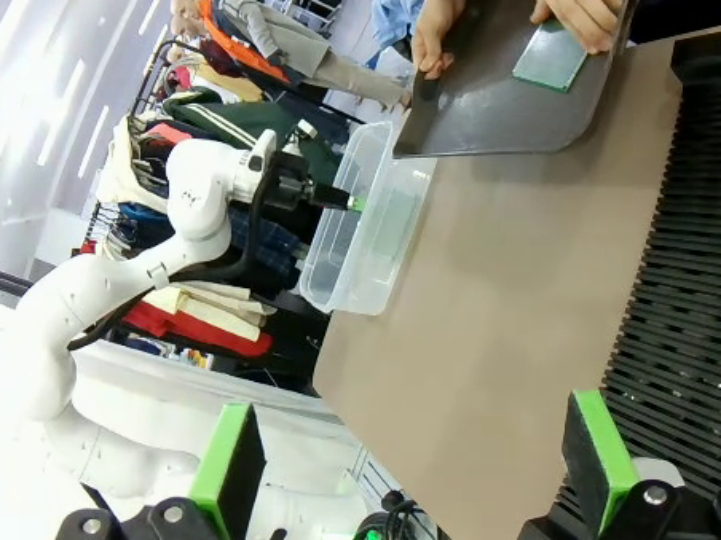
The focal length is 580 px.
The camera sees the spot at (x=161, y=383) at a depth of 214 centimeters.
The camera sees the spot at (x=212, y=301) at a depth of 211 centimeters.
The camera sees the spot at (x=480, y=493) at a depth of 58 centimeters.
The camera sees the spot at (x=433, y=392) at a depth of 74 centimeters.
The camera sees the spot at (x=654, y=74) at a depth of 52 centimeters.
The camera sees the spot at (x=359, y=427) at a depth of 90 centimeters.
